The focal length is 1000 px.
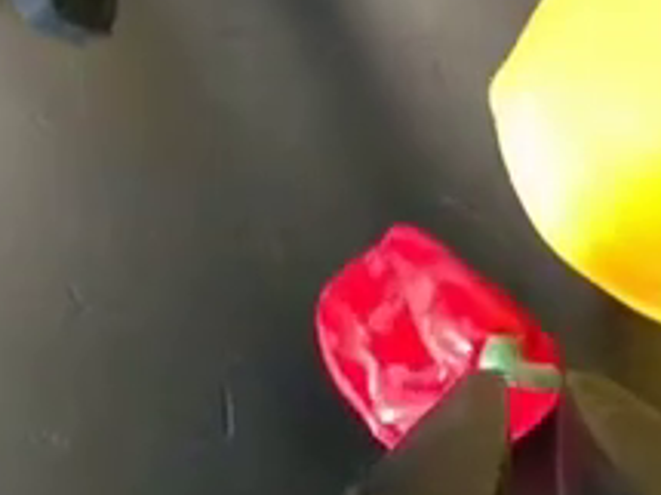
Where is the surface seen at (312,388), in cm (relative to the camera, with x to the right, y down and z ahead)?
(-0.2, 2.1, 15.1)

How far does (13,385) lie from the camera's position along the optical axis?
18.0cm

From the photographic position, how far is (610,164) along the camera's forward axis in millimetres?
103

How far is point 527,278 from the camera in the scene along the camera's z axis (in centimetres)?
14.6

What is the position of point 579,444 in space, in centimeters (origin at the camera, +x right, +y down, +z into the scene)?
(2.3, 1.8, 8.8)

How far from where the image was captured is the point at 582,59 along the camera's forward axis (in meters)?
0.107

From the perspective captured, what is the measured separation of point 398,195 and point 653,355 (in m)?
0.054

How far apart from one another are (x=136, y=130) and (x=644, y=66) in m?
0.129

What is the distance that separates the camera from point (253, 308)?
166mm

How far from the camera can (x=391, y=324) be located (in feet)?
0.408

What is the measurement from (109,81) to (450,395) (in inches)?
5.96

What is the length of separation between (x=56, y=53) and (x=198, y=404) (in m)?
0.116

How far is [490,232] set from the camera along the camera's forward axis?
154 mm

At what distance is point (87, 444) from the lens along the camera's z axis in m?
0.164

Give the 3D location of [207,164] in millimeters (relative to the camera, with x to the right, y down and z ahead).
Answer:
(-23, -16, 194)

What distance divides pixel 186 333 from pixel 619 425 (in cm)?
9.7

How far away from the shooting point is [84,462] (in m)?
0.162
